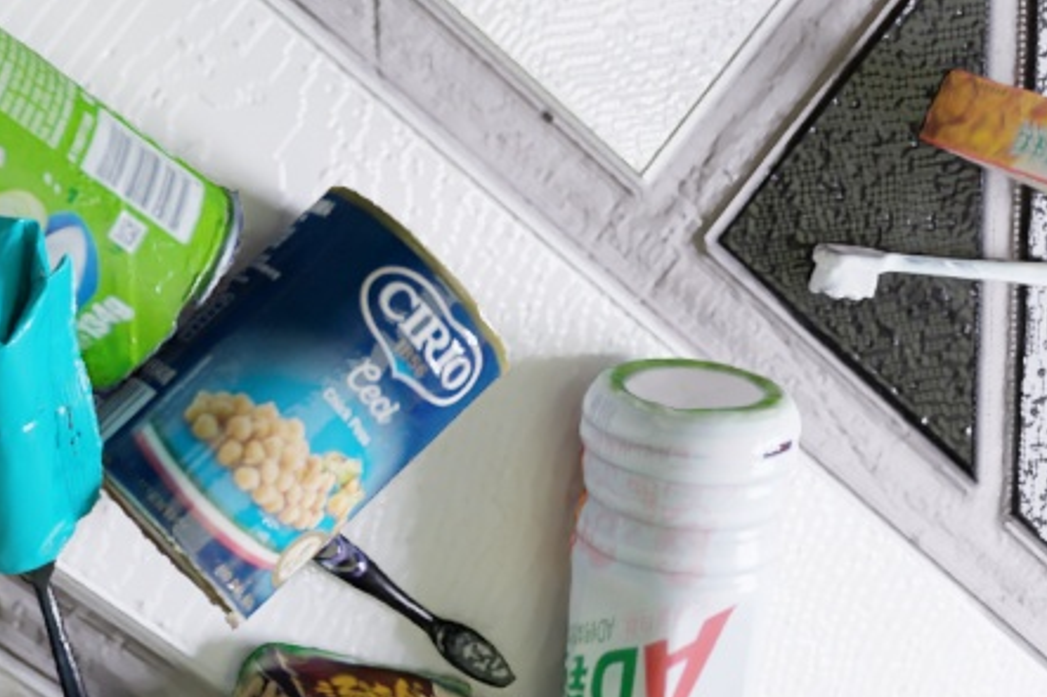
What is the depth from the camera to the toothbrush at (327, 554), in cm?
68.1
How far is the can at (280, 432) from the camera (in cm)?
62.7
